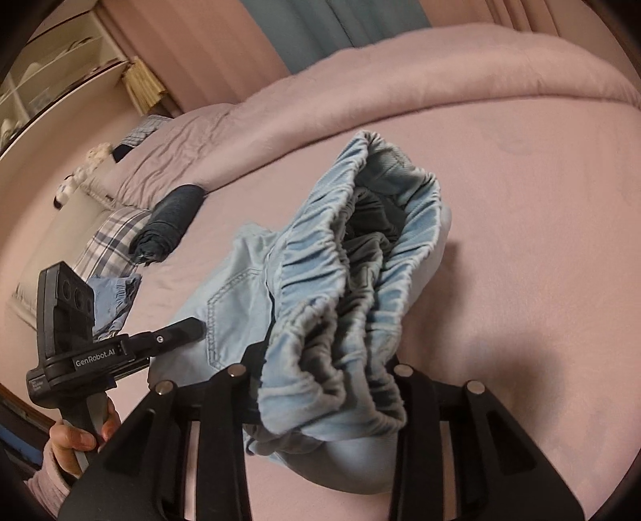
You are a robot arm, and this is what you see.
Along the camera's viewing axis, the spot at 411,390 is 7 centimetres out.
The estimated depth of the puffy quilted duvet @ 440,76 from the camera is 30 centimetres.
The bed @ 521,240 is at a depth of 14 centimetres.
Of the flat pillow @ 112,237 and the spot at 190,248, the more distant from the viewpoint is the flat pillow @ 112,237.
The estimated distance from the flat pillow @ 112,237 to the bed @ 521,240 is 99 centimetres.
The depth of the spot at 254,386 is 8 centimetres.
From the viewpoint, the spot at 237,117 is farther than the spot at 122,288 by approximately 43 centimetres.
